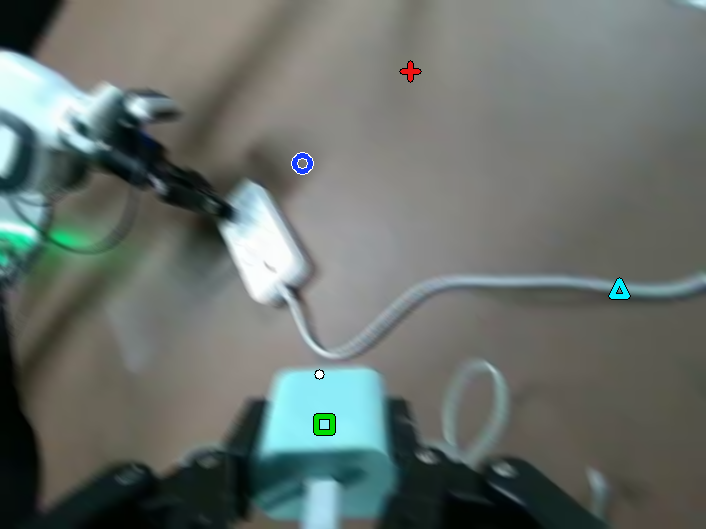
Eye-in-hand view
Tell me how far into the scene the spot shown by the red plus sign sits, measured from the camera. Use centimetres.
57.0 cm
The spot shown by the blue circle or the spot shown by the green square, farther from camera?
the spot shown by the blue circle
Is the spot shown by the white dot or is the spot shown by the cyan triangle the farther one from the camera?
the spot shown by the cyan triangle
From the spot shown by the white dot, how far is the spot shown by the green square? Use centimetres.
2.6 cm
